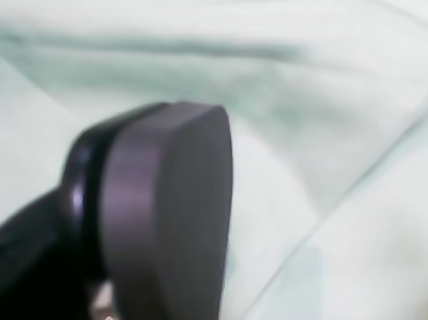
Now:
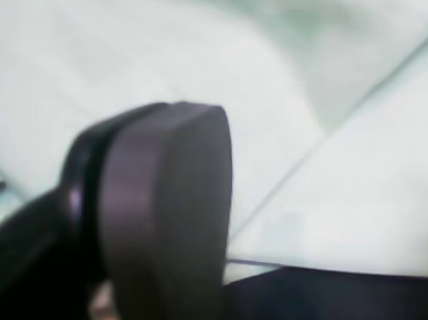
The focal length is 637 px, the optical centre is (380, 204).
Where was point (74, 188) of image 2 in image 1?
on the gripper
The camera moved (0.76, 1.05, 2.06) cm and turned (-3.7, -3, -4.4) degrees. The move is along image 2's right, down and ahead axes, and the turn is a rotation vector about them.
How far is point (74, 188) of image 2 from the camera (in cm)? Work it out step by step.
Match in image 1: it moves with the camera, so can't triangulate
Estimated depth ≈ 7.4 cm
